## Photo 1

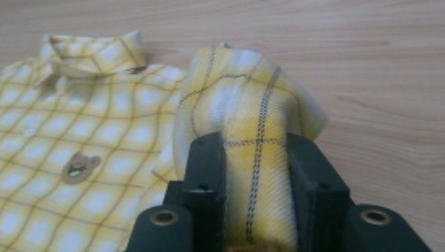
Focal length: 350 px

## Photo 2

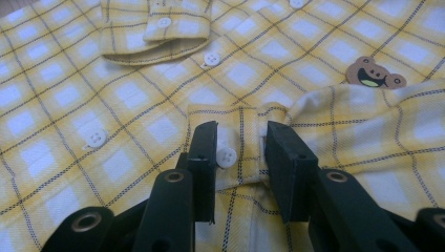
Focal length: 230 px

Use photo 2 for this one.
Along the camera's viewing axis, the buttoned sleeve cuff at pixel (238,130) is 96 mm out.
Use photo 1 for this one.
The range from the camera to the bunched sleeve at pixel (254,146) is 101 mm.
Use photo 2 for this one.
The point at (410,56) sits 139 mm from the camera.
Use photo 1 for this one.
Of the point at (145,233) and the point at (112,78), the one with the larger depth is the point at (112,78).
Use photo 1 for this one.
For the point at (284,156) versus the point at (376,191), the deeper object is the point at (376,191).
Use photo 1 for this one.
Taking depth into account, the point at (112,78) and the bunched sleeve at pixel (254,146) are 225 mm apart.
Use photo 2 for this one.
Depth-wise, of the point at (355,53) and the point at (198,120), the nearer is the point at (198,120).
